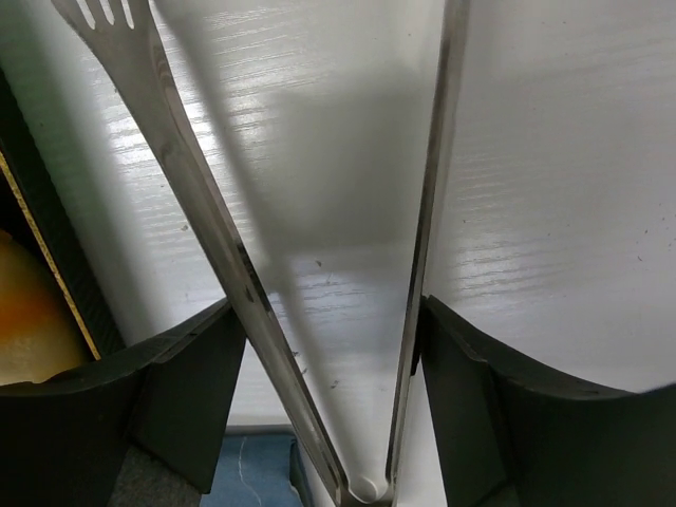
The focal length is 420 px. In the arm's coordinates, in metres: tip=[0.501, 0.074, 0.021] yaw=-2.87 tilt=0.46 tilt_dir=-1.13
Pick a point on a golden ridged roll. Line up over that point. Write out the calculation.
Golden ridged roll: pixel (40, 340)
Spot straight below the gripper: (332, 299)
Error right in the picture ~ -0.088 m
Error up in the picture ~ 0.000 m
Picture right, in the arm's axes = (cos(yaw), sin(yaw)) = (cos(-2.87), sin(-2.87)) = (-0.963, -0.268)
Picture up, in the arm's axes = (-sin(yaw), cos(yaw)) = (0.268, -0.963)
Move = error right * picture right + error up * picture up = -0.088 * (-0.963, -0.268) + 0.000 * (0.268, -0.963) = (0.085, 0.024) m
Target = tip + move = (0.501, 0.074) + (0.085, 0.024) = (0.586, 0.098) m
Distance to move = sqrt(0.085**2 + 0.024**2) = 0.088 m
Lined up to begin with (within 0.02 m)? 0.088 >= 0.02, so no
